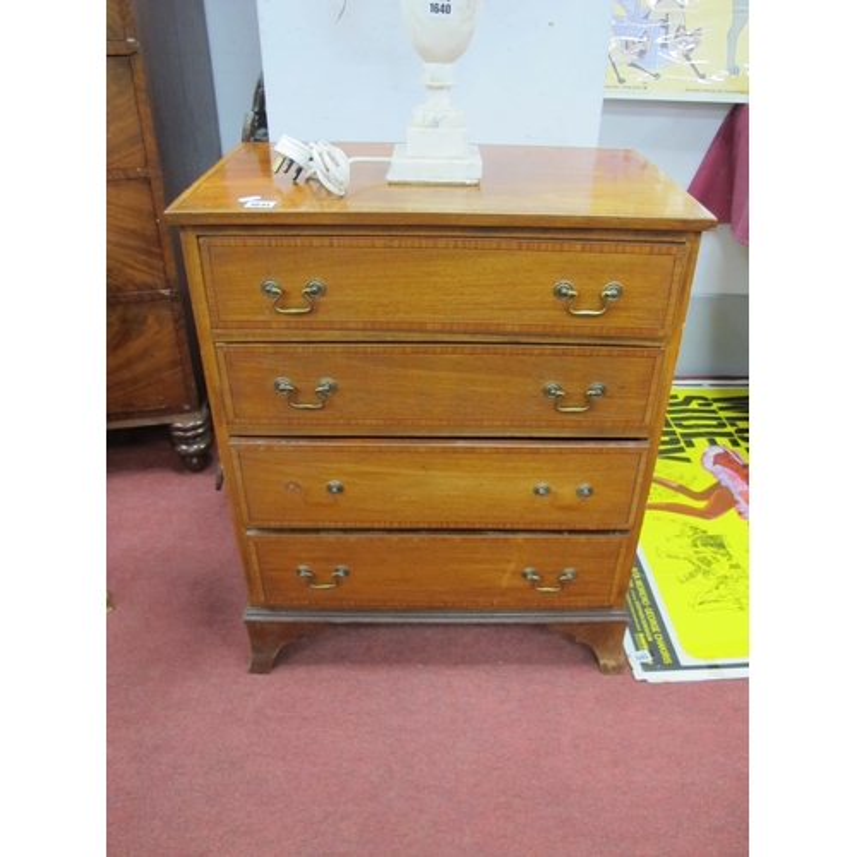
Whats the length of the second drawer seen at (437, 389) 0.59m
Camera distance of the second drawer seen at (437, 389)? 1.44m
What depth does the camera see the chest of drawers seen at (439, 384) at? 1.43m
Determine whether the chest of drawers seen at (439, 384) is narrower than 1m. Yep
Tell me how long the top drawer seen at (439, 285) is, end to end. 0.62m
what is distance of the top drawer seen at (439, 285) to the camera 1.36m
